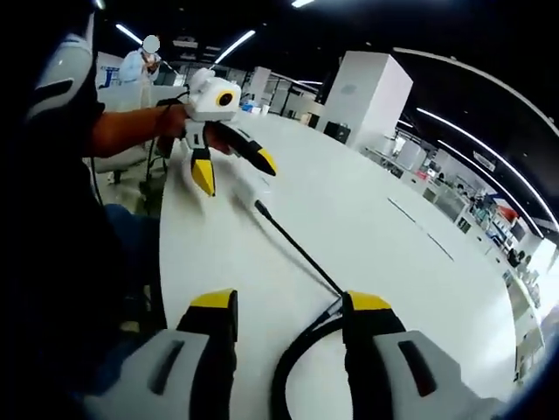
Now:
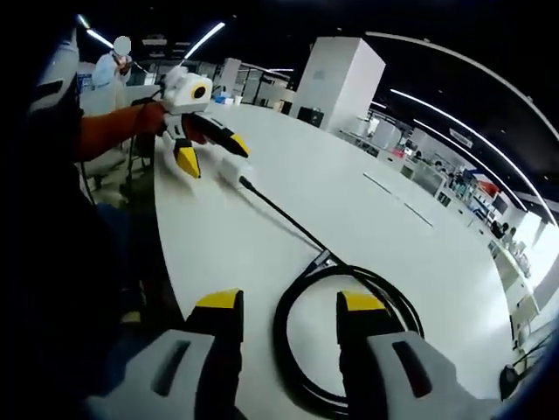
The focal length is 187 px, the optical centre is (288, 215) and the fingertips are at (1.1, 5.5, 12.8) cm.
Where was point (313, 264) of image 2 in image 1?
[325, 314]
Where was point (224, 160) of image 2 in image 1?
[241, 180]
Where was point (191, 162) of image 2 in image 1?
[206, 177]
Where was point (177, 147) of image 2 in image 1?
[194, 158]
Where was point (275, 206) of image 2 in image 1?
[290, 238]
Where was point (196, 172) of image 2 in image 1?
[211, 189]
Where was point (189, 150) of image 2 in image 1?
[206, 163]
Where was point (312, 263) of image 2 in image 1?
[325, 313]
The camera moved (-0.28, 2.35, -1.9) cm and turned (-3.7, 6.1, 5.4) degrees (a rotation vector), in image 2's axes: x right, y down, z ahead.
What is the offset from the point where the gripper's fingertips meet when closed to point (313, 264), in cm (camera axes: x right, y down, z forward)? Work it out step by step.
Same point in image 1: (325, 314)
Lens distortion: too large to triangulate
Estimated depth ≈ 17.9 cm
Right of the camera ≈ 2.5 cm
Down from the camera ≈ 4.9 cm
From the fingertips = (right, down, depth) - fingertips = (2.5, 4.9, 17.9) - (1.1, 5.5, 12.8) = (1.4, -0.6, 5.1) cm
Between the fingers? no
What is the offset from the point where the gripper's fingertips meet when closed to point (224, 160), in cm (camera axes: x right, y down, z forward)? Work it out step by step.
Same point in image 1: (241, 180)
Lens distortion: too large to triangulate
Estimated depth ≈ 26.4 cm
Right of the camera ≈ -9.8 cm
Down from the camera ≈ -8.3 cm
From the fingertips = (right, down, depth) - fingertips = (-9.8, -8.3, 26.4) - (1.1, 5.5, 12.8) = (-10.9, -13.8, 13.6) cm
Between the fingers? no
